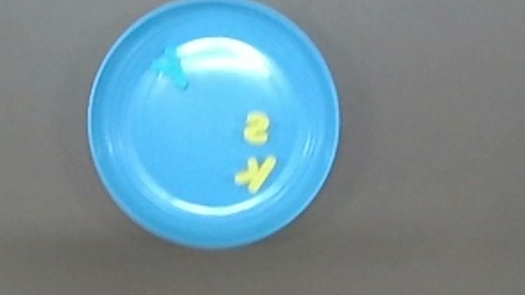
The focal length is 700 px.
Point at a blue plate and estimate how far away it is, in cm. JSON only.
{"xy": [214, 104], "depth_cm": 56.1}
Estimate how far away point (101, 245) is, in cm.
58.0
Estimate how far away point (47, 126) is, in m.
0.564
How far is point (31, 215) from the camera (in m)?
0.574
